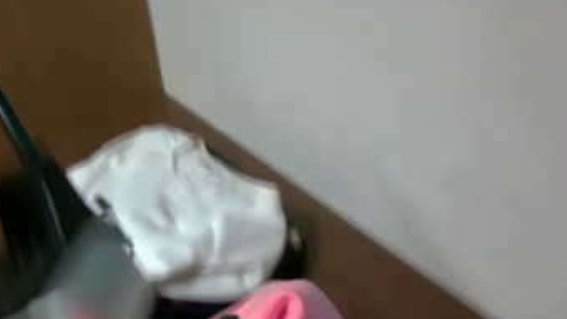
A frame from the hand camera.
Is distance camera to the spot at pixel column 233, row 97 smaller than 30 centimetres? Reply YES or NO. NO
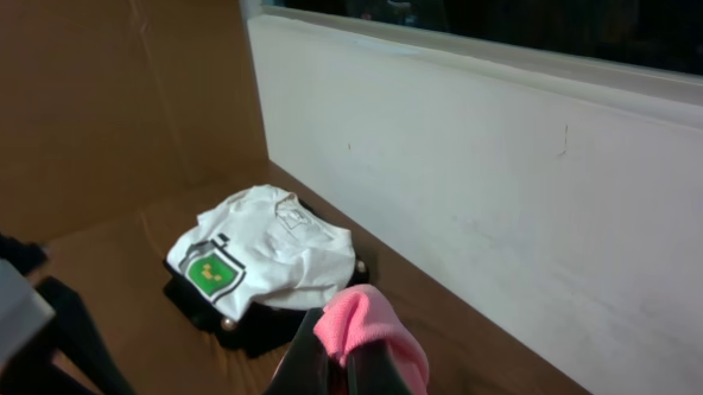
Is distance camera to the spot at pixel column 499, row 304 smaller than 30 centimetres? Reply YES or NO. NO
